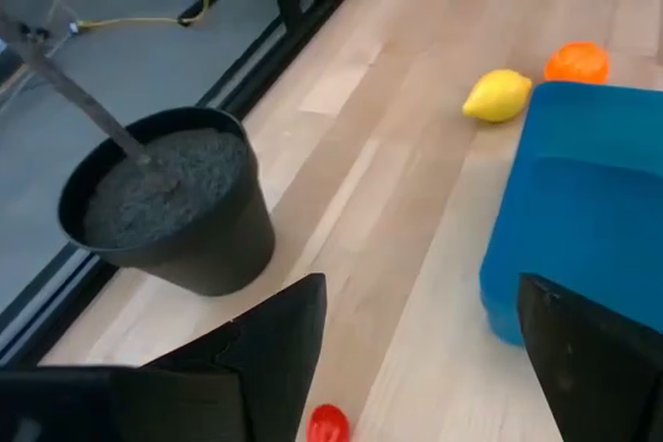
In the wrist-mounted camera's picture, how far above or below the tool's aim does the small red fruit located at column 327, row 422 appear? Down by 123 millimeters.
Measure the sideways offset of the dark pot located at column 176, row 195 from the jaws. Left by 146 millimeters.
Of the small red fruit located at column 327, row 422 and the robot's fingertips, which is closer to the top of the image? The robot's fingertips.
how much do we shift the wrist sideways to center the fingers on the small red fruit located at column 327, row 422 Left by 44 millimeters.
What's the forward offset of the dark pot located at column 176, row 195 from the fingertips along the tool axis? About 147 millimeters.
